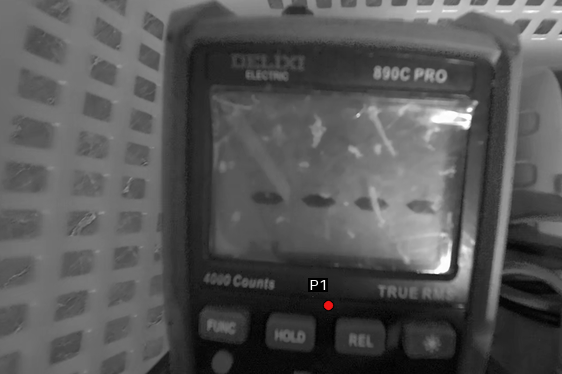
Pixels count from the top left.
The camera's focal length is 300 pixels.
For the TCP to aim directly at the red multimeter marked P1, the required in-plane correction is 0.1 cm right and 3.5 cm up.
